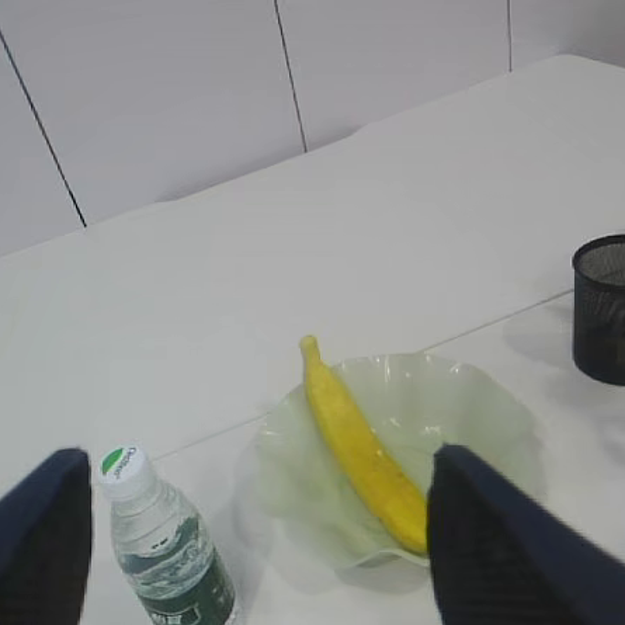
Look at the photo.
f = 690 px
What lateral offset do the fingertips have to make up to be aligned with the bottle?
Options: 0.053 meters left | 0.053 meters right
Answer:
0.053 meters left
How far away along the pointing direction is the bottle from the gripper fingertips?
Options: 0.243 meters | 0.354 meters
Answer:
0.243 meters
